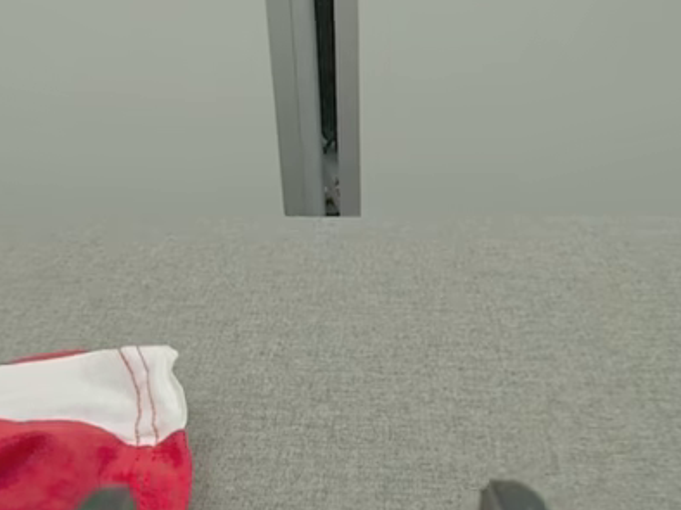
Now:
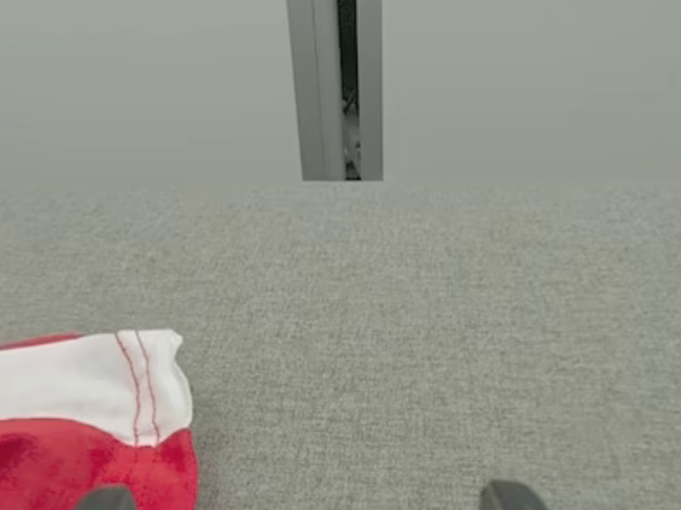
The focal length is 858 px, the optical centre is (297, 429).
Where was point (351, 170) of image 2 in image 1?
[331, 206]
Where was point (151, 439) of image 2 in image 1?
[150, 440]
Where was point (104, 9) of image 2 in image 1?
[97, 53]
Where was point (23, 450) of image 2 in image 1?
[41, 446]
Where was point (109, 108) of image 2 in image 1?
[101, 145]
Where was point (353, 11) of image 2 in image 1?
[331, 57]
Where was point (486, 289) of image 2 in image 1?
[448, 313]
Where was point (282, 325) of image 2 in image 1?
[265, 344]
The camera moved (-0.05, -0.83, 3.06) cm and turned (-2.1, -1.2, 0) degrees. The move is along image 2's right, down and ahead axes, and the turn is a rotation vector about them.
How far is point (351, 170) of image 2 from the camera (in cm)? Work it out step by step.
Match in image 1: (331, 206)
Lens distortion: small
Without the rotation = (331, 206) rotated by (2.1, 1.2, 0) degrees = (349, 172)
Disparity in x = 349 − 351 = -2 px, too small to triangulate
Depth ≈ 69.4 cm
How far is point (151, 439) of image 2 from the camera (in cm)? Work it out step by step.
Match in image 1: (150, 440)
Lens distortion: small
Without the rotation = (150, 440) rotated by (2.1, 1.2, 0) degrees = (168, 409)
Disparity in y = 409 − 439 = -30 px
Pixels from centre = 409 − 429 = -20 px
Depth = (focal length × move down − pixels from centre × move ahead) / disparity = (858 × (-0.83) − (-20) × 3.06) / (-30) = (-712.14 − (-61.2)) / (-30) = -650.94 / (-30) = 21.7 cm
